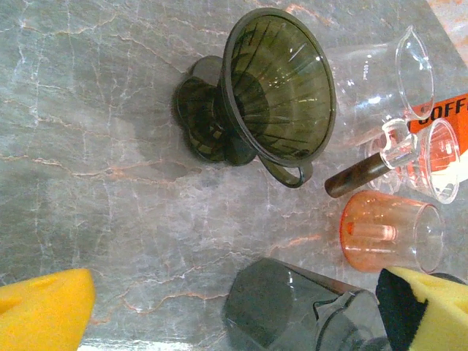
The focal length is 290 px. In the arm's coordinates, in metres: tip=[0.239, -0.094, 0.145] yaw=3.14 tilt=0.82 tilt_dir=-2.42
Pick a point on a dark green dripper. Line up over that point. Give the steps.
Dark green dripper: at (260, 100)
Where the gripper would land: (114, 236)
Error right in the image ≈ 0.111 m
Error up in the image ≈ 0.107 m
Image right, in the arm's axes = (cos(yaw), sin(yaw)) = (cos(3.14), sin(3.14)) = (-1.000, 0.002)
Image up, in the arm's axes = (-sin(yaw), cos(yaw)) = (-0.002, -1.000)
Move = error right × image right + error up × image up = 0.111 × (-1.000, 0.002) + 0.107 × (-0.002, -1.000) = (-0.111, -0.107) m
Goal = tip + move = (0.239, -0.094) + (-0.111, -0.107) = (0.128, -0.201) m
Length of the move = √((-0.111)² + (-0.107)²) = 0.154 m
Lined up to begin with (within 0.02 m)? 0.154 ≥ 0.02, so no
